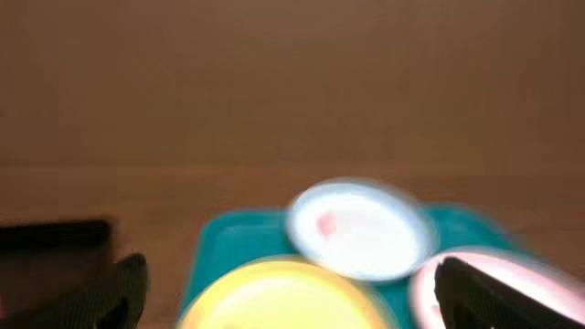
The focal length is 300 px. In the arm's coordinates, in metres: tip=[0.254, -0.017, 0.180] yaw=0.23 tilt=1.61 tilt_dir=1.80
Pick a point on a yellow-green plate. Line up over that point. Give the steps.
Yellow-green plate: at (284, 292)
Going straight down, the gripper lands: below the image
Gap right in the image: about 0.003 m
Gap up in the image: about 0.161 m
Image right, in the arm's axes = (cos(yaw), sin(yaw)) = (cos(0.23), sin(0.23)) = (0.974, 0.228)
Image up, in the arm's axes = (-sin(yaw), cos(yaw)) = (-0.228, 0.974)
Move = gap right * image right + gap up * image up = 0.003 * (0.974, 0.228) + 0.161 * (-0.228, 0.974) = (-0.034, 0.157) m
New position = tip + move = (0.254, -0.017) + (-0.034, 0.157) = (0.220, 0.140) m
Length of the move = sqrt((-0.034)^2 + 0.157^2) = 0.161 m
Lined up before moving (within 0.02 m)? 0.161 >= 0.02, so no
